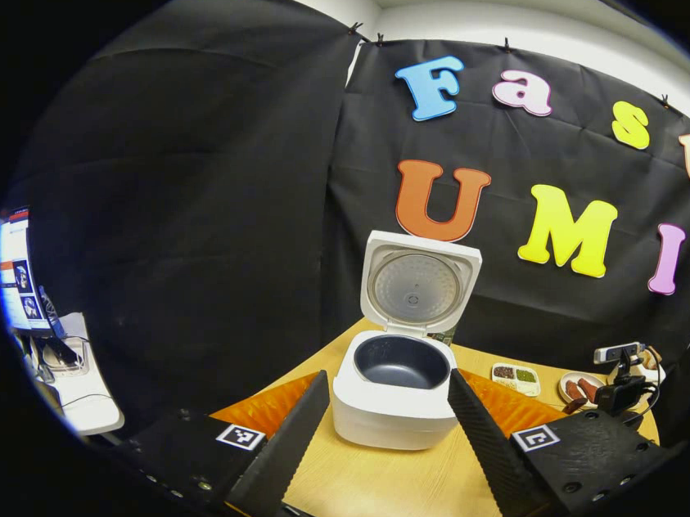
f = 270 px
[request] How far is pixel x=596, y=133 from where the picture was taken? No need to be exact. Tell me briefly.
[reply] Around 44 cm.
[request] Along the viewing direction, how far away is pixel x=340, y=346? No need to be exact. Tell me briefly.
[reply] Maybe 67 cm.
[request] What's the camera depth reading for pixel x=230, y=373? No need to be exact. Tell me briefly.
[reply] Its depth is about 74 cm.
